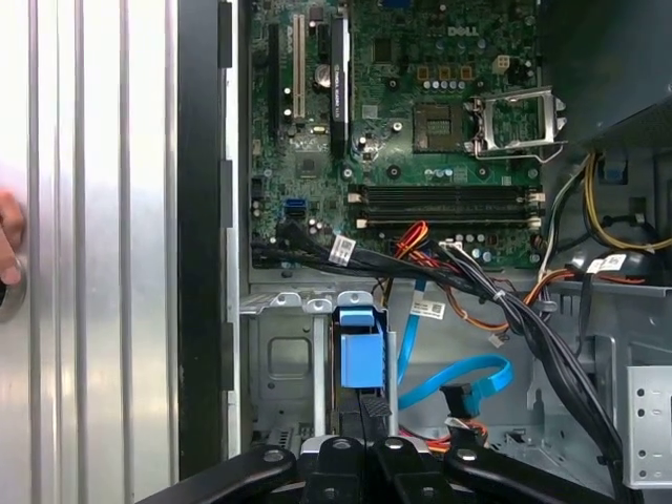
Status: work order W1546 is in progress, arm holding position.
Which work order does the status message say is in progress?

The work order in progress is W1546.

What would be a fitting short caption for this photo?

Robot gripper inside an open desktop computer

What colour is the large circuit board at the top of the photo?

The circuit board is green.

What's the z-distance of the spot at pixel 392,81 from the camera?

Around 0.35 m.

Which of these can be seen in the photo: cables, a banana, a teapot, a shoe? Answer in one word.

Cables

